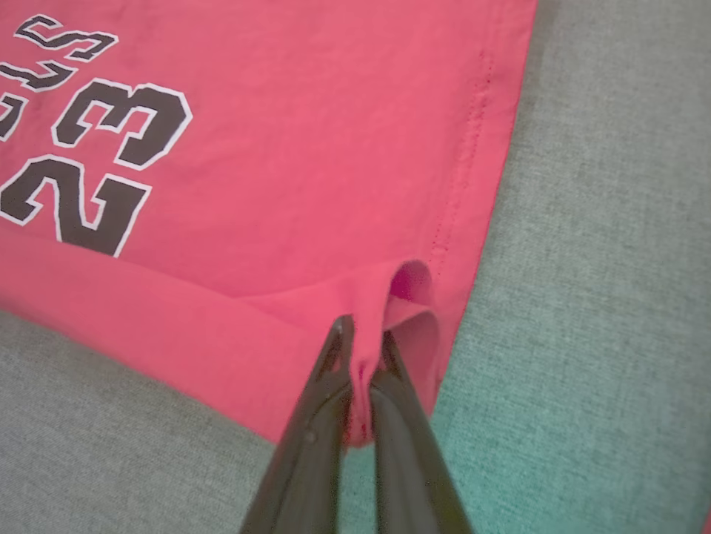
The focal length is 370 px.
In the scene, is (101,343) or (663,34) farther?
(663,34)

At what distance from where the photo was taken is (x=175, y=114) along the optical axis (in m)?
0.176

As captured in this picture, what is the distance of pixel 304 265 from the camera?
5.53 inches

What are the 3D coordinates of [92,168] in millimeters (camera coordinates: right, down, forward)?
(-124, -46, 173)

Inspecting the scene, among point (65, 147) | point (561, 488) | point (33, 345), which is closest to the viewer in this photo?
point (561, 488)

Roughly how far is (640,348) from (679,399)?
0.019 meters

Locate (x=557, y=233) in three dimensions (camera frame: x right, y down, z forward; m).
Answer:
(0.072, -0.012, 0.132)

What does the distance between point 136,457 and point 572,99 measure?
22.3 cm

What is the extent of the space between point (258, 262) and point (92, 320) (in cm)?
6.7

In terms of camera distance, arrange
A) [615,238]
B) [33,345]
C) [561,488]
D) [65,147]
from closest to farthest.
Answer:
[561,488] → [615,238] → [33,345] → [65,147]

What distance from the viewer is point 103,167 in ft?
0.565

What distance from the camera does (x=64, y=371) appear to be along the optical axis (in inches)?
5.78

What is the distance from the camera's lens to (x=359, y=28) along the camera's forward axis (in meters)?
0.176

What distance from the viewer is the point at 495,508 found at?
0.108 m

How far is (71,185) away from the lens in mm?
172

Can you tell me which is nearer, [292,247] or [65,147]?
[292,247]

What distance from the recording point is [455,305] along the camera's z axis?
0.126 metres

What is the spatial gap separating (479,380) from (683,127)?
12.8 centimetres

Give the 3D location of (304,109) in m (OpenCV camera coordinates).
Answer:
(-0.022, -0.069, 0.166)

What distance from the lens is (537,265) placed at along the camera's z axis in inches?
5.06

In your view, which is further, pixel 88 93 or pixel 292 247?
pixel 88 93

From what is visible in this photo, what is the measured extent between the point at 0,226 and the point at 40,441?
0.096 metres

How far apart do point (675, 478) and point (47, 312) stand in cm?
22.9
